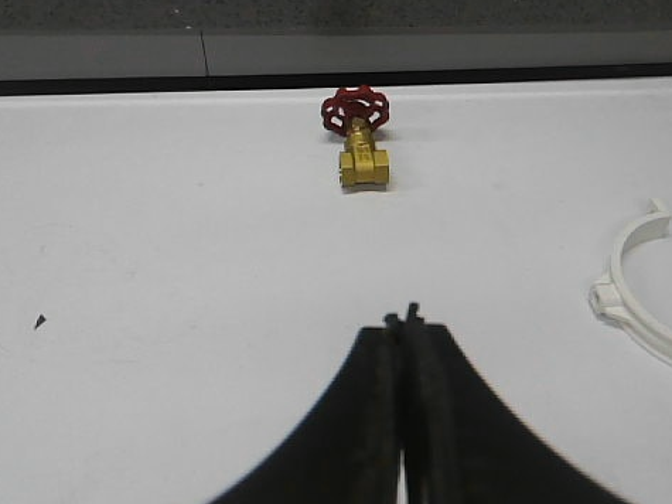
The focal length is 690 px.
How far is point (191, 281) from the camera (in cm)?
42.7
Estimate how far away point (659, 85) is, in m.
0.62
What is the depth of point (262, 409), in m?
0.36
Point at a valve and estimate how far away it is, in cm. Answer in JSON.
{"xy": [355, 112], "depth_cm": 51.6}
